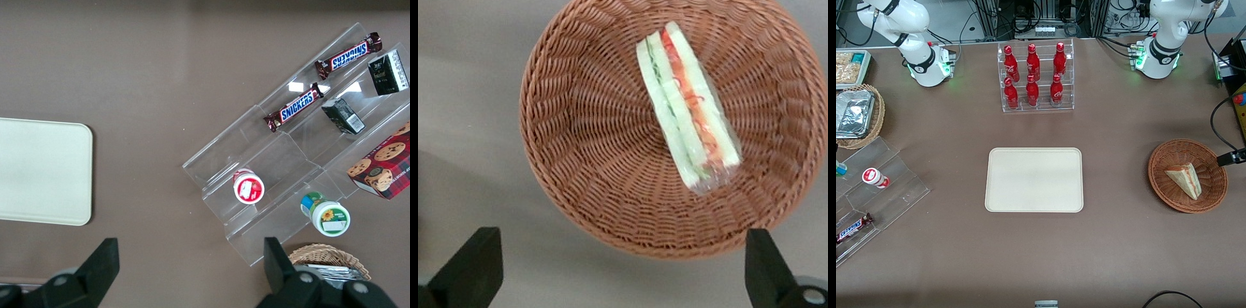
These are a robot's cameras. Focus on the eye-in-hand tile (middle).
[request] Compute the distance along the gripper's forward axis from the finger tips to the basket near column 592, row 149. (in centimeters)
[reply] approx. 28.8 centimeters
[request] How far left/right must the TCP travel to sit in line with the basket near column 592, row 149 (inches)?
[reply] left by 2.3 inches
